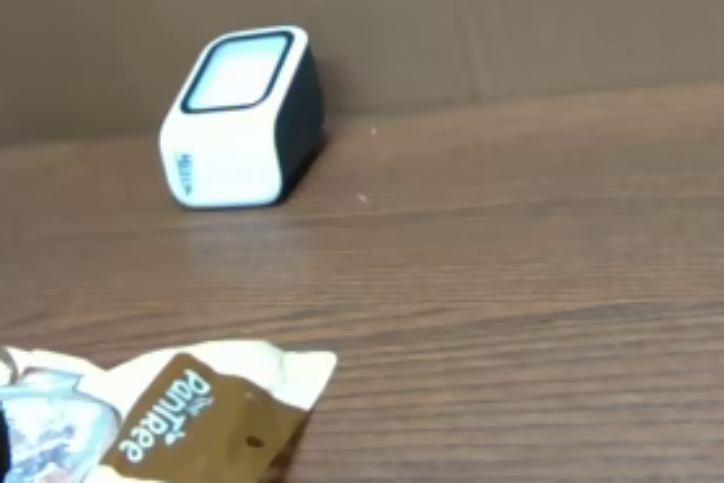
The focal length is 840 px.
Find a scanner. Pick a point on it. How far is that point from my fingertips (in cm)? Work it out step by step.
Where the fingertips would meet: at (432, 438), depth ~ 9.5 cm
Scanner: at (239, 114), depth ~ 56.6 cm
Ahead = object depth - fingertip depth = 56.6 - 9.5 = 47.1 cm
Right of the fingertips ~ -13.1 cm
Down from the fingertips ~ -4.6 cm
Total distance = sqrt(ahead**2 + right**2 + down**2) = sqrt(47.1**2 + (-13.1)**2 + (-4.6)**2) = 49.1 cm
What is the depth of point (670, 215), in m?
0.459
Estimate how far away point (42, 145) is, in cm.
78.3
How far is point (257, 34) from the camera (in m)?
0.628
